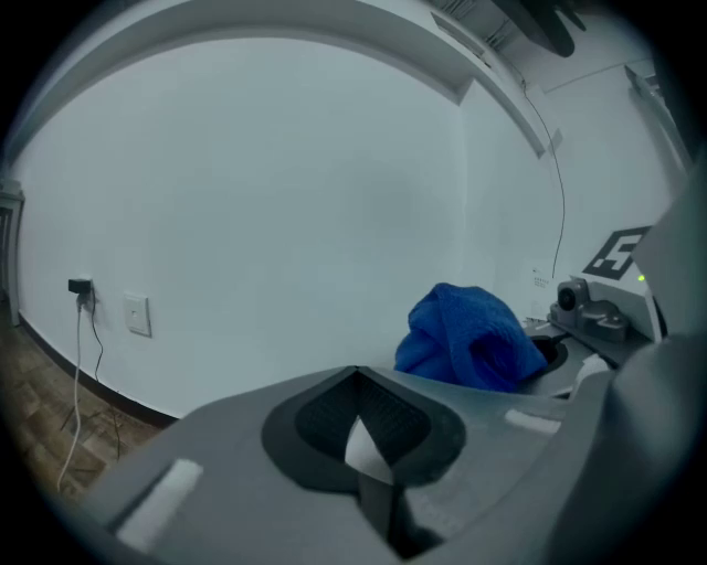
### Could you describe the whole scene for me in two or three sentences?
A wide-angle camera looks over a grey gripper body towards plain white walls, with a bunched-up blue cloth just beyond it. On the right there is grey equipment with a black-and-white square marker and a small green light. On the left, a black adapter is plugged in low on the wall, with cables hanging down to a brown patterned floor.

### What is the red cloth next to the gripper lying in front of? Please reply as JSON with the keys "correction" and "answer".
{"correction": "The cloth is blue, not red.", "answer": "It is in front of a white wall."}

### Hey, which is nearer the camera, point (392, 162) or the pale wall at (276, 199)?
The pale wall at (276, 199)

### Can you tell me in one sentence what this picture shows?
It is a fisheye view from a grey gripper in a white-walled room, with a crumpled blue cloth beyond it and a black-and-white marker off to the right.

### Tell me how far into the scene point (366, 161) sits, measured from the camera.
355 millimetres

